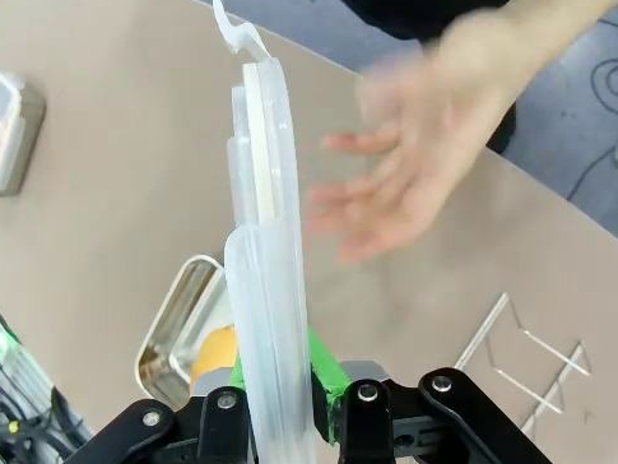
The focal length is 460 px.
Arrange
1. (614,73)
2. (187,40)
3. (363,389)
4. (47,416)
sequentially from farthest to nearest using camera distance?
(614,73) → (47,416) → (187,40) → (363,389)

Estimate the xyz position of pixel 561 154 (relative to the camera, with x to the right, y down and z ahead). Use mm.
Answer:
(647, -198, 1056)

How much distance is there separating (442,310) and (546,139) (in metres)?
0.893

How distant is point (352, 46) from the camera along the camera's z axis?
123.6 cm

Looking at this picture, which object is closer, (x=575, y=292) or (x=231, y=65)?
(x=575, y=292)

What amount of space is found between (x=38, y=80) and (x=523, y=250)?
2.642ft

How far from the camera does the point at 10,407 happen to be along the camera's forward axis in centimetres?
78.2

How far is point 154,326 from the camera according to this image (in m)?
0.489

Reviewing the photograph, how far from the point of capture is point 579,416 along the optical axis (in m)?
0.333

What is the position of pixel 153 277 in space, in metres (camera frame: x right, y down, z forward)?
(-0.192, 0.056, 0.549)

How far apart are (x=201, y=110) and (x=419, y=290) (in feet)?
1.065

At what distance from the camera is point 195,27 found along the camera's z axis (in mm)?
543

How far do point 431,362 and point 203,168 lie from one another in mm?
326

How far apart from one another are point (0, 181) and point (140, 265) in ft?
1.001

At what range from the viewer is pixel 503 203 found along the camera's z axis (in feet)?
1.231

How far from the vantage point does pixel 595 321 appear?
33.4 centimetres

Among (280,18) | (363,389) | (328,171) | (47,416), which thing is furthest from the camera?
(280,18)

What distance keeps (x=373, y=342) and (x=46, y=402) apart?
0.722m

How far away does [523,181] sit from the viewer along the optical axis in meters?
0.368

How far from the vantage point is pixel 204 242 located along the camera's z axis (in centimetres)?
51.4

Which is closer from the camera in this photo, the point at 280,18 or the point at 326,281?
the point at 326,281

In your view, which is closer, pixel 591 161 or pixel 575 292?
pixel 575 292

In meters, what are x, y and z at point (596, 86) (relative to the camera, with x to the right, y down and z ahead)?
(0.749, -0.379, 1.001)
